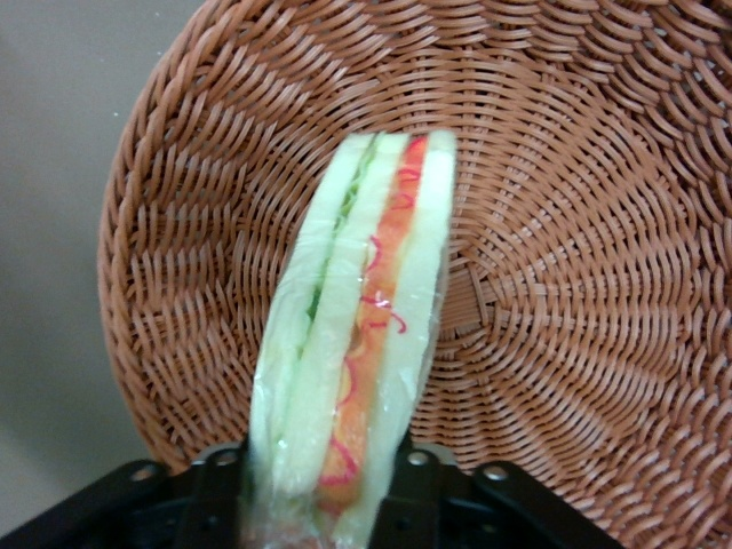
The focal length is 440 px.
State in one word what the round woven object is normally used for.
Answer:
Storage
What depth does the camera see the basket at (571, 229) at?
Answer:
It's roughly 19.3 cm from the lens.
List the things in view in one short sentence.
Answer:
A wrapped sandwich held by a black gripper is in view, along with a brown wicker basket on a grey surface.
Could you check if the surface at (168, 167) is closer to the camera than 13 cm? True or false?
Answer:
False.
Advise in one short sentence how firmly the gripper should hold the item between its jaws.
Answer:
Hold it gently so that the soft contents aren't crushed.
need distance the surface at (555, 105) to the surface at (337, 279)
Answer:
It's about 12.5 cm.
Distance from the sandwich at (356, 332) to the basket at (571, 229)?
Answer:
11.9 cm or so.
